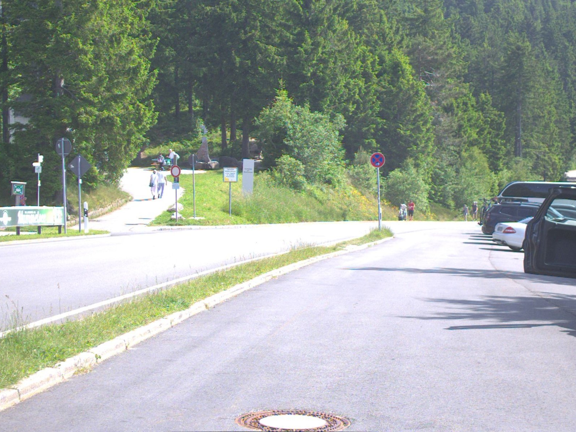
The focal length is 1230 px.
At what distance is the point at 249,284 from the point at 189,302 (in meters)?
3.96

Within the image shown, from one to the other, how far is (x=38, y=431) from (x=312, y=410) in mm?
2032

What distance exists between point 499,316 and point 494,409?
674cm

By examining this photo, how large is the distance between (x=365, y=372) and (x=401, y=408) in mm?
1534

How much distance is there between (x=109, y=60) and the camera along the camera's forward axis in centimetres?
5886

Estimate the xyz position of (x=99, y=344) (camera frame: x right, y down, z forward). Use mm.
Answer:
(-1704, 1153, 11140)

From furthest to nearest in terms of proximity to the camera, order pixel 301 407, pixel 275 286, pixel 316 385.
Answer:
pixel 275 286
pixel 316 385
pixel 301 407

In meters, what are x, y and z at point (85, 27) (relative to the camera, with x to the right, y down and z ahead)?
(-9.33, -8.63, 56.67)

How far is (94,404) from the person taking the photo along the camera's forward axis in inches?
349

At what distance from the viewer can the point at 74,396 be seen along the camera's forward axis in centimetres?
906

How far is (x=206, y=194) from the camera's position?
7203 cm

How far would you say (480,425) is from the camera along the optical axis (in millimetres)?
8343

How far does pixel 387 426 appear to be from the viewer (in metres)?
8.28

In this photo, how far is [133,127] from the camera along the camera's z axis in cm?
5831

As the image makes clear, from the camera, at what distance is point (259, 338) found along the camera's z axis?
1279 centimetres

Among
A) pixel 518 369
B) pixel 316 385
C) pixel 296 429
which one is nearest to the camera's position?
pixel 296 429

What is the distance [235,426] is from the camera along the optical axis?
8227 mm

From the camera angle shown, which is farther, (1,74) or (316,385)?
(1,74)

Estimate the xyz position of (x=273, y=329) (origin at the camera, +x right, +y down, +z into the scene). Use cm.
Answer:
(-16, 124, 1356)

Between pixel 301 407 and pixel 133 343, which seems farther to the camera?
pixel 133 343

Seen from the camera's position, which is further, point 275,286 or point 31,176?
point 31,176

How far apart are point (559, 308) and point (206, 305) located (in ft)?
16.2

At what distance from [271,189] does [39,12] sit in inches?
966
